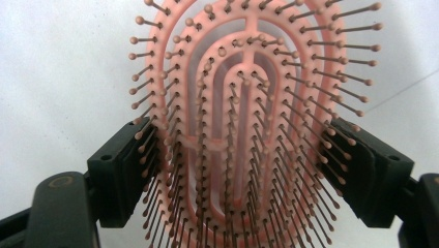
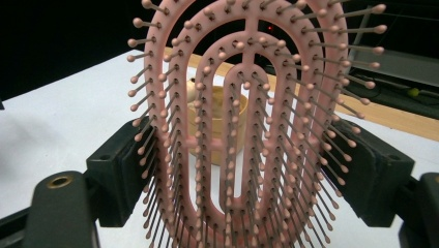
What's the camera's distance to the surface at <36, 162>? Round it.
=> 30 centimeters.
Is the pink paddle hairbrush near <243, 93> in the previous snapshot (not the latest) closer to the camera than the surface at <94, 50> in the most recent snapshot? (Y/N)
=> Y.
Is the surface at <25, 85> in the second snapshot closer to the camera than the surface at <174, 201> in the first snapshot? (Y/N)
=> N.
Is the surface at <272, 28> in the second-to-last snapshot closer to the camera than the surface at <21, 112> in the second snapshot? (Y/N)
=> Y.
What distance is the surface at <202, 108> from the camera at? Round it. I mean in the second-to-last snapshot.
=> 8 centimeters.
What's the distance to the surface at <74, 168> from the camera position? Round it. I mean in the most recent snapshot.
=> 29 centimeters.
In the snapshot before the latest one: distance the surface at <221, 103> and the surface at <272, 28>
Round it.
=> 3 centimeters.
